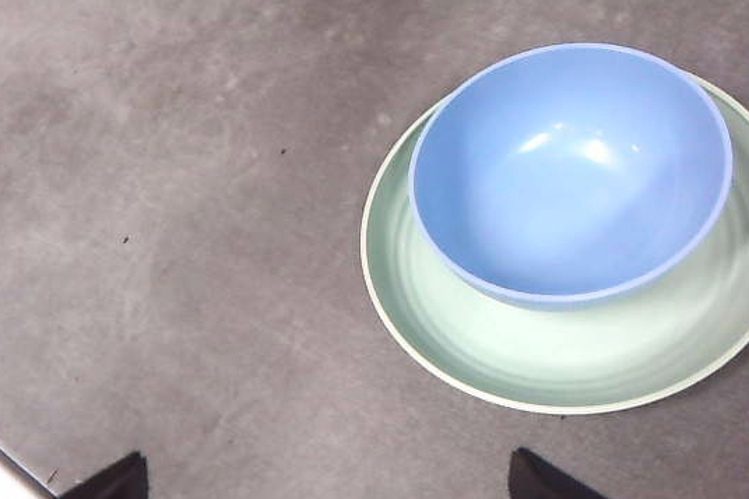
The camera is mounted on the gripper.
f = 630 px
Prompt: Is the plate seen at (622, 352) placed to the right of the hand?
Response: yep

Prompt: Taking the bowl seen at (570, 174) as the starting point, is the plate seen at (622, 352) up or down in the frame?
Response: down

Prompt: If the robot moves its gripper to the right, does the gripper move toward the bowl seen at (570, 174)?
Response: yep

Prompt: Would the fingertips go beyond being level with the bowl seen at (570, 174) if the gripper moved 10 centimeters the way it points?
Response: nope

